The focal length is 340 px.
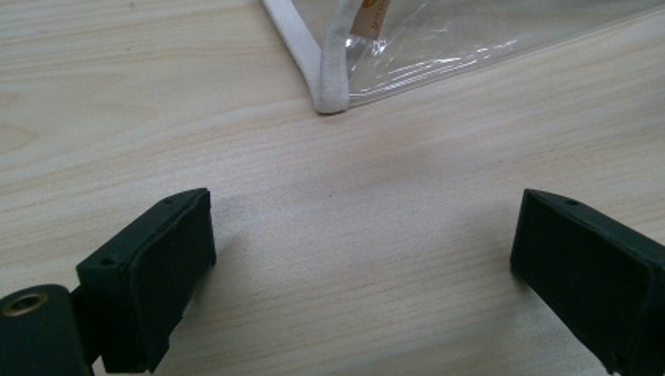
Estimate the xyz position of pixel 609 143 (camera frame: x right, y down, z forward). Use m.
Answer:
(0.099, -0.016, 0.120)

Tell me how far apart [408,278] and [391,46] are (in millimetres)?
95

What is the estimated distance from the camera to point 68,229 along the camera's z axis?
10.9cm

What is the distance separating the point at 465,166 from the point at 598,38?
91mm

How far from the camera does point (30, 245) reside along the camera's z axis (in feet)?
0.350

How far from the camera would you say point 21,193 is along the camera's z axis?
11.4 cm

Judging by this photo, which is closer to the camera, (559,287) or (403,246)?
(559,287)

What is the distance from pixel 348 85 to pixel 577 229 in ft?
0.299

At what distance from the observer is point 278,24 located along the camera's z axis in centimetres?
14.7

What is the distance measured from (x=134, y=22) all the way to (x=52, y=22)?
1.42 inches

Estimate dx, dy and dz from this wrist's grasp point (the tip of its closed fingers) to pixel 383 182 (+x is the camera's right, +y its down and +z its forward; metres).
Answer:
(0.007, -0.009, 0.001)

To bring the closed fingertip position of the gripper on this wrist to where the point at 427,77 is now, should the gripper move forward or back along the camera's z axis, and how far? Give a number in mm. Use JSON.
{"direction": "forward", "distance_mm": 20}

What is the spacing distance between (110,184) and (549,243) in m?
0.132

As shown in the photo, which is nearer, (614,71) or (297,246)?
(297,246)

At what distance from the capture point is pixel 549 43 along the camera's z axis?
0.142 m

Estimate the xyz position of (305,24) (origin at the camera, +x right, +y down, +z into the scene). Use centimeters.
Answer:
(-1.2, -7.1, 14.7)

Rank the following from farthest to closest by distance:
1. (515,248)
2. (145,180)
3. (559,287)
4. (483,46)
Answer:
(483,46)
(145,180)
(515,248)
(559,287)

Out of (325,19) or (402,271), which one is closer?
(402,271)

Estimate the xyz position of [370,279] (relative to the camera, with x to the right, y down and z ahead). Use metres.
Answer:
(0.011, 0.027, 0.101)

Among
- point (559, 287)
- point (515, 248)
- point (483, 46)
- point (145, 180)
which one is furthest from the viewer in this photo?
point (483, 46)

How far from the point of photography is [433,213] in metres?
0.109

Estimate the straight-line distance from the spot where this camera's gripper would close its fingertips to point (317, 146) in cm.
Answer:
2.8

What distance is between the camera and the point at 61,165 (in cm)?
11.9

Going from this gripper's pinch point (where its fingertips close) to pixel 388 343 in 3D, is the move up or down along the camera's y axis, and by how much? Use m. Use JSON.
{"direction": "down", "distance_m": 0.035}

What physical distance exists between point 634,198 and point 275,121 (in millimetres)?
124

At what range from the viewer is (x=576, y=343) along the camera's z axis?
9.3 cm

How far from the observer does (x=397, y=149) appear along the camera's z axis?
0.393ft
